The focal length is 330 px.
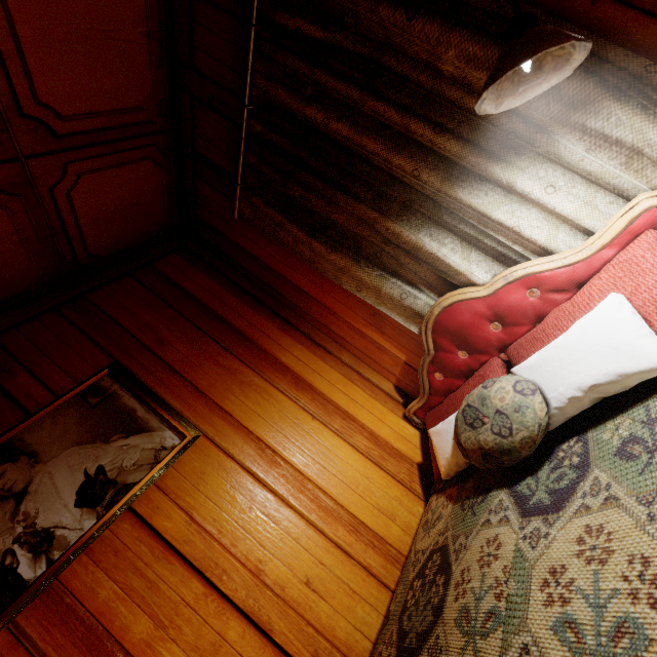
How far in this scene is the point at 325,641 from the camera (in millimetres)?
1345

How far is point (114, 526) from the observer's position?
1.37 m

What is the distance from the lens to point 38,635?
1.14 m

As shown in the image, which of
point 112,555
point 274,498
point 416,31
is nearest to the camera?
point 416,31

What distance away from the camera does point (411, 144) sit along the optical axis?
1306 mm

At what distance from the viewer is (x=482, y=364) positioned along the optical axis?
1578 mm

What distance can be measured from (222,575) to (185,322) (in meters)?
1.36

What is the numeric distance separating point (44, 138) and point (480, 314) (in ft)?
6.89

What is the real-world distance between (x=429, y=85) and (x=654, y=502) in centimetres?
136

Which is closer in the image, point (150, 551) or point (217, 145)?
point (150, 551)

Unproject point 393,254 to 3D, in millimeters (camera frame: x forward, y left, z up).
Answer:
(1638, -325, 371)

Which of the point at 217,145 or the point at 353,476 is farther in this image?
the point at 217,145

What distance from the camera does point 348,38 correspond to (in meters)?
1.18

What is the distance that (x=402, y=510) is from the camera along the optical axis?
1.75m

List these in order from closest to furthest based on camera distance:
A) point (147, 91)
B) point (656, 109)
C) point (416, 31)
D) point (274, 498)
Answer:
point (656, 109)
point (416, 31)
point (274, 498)
point (147, 91)

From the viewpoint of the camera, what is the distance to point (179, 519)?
145 cm

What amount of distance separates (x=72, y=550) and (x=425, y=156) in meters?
2.07

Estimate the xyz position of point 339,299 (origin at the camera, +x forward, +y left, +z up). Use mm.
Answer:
(2082, -68, 185)

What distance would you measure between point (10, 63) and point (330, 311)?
1.78m

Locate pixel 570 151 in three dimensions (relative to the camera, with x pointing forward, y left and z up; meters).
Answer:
(1.05, -0.78, 0.57)

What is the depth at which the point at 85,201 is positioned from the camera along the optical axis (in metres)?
1.80

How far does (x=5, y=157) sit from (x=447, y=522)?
2443mm
